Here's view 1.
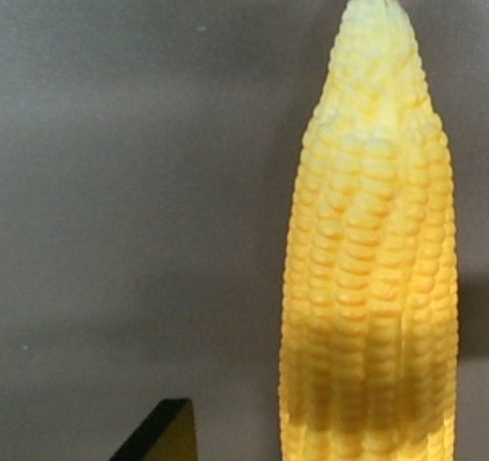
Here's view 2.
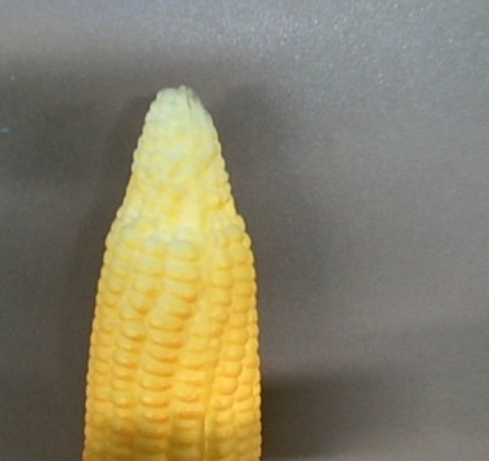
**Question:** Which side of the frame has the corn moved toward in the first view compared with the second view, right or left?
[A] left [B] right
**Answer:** B

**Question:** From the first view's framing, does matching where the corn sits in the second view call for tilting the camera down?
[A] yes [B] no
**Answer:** B

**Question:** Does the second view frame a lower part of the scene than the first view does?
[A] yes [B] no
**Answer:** B

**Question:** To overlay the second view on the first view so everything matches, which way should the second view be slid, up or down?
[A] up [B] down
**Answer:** A

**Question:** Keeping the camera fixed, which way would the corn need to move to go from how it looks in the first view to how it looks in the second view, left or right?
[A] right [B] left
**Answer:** B

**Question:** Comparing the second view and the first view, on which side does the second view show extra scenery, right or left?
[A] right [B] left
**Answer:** A

